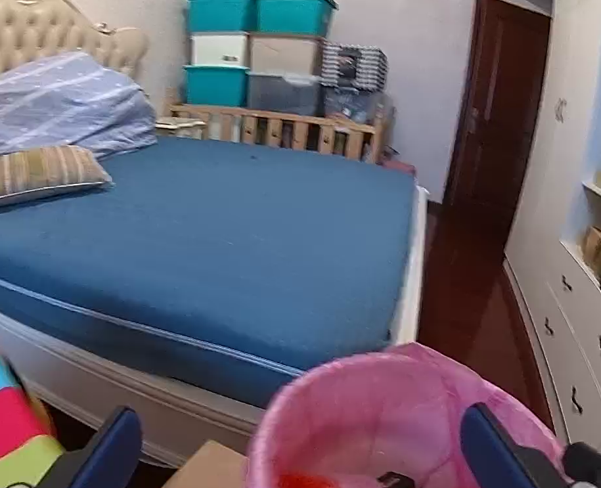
Which is nearer to the camera, would you say: point x=446, y=212 or point x=454, y=433?
=> point x=454, y=433
is point x=559, y=407 more distant from the lens than point x=77, y=14
=> nope
Give an estimate of the distance between point x=559, y=407 and point x=501, y=30. No need to be exact.
=> 303 cm
I'm checking: point x=501, y=30 further than 500 cm from the camera?
=> nope
Tell me the distance from the camera to point x=596, y=205. No need to be exact.
=> 142 cm
